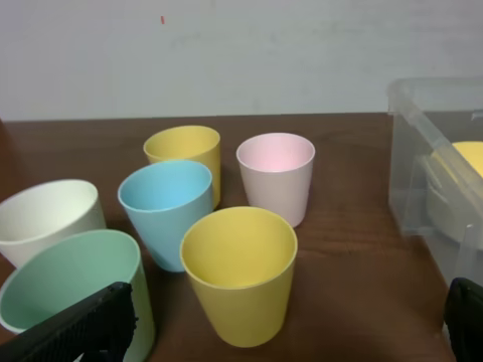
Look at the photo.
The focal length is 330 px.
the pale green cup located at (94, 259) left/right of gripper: left
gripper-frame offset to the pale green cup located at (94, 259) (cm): left 13.6; down 8.2; forward 11.4
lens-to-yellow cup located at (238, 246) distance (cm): 25.4
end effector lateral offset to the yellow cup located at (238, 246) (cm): left 3.4
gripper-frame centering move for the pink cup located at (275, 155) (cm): left 0.8; down 5.8
